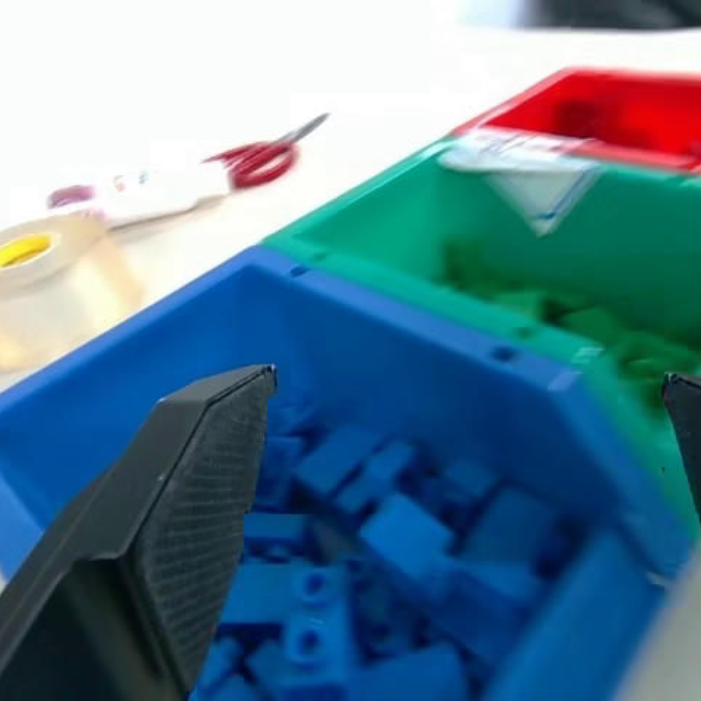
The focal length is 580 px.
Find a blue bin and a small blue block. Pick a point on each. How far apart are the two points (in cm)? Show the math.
Blue bin: pixel (40, 422), depth ≈ 18.3 cm
Small blue block: pixel (380, 475), depth ≈ 19.5 cm
Difference across the image ≈ 11.0 cm
Depth difference = 19.5 - 18.3 = 1.2 cm
Total distance = sqrt(difference across the image^2 + depth difference^2) = sqrt(11.0^2 + 1.2^2) = 11.1 cm
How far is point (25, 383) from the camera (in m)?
0.185
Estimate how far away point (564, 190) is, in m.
0.247
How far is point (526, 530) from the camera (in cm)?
16.8
